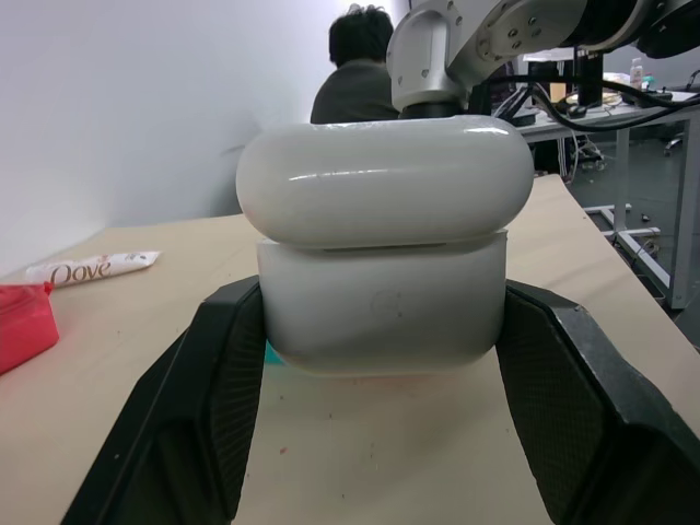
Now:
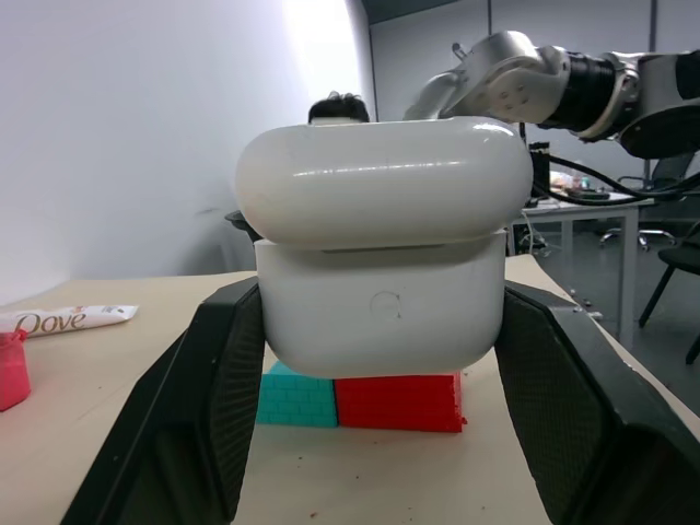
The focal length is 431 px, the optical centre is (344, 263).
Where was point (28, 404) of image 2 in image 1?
[57, 349]
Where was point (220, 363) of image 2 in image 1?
on the gripper
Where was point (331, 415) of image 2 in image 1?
hidden
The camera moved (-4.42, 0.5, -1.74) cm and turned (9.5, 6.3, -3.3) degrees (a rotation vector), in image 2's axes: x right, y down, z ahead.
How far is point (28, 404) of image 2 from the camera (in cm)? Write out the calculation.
In image 1: (57, 349)
Lens distortion: small
Without the rotation = (57, 349) rotated by (-9.5, -6.3, 3.3) degrees = (-41, 417)
Disparity in x = -41 − 28 = -69 px
Pixels from centre = -41 − 344 = -385 px
Depth = (focal length × move right − pixels from centre × move ahead) / disparity = (431 × (-4.42) − (-385) × (-1.74)) / (-69) = (-1905.02 − 669.9) / (-69) = -2574.92 / (-69) = 37.3 cm
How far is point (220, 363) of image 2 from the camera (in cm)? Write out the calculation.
In image 1: it moves with the camera, so can't triangulate
Estimated depth ≈ 6.6 cm
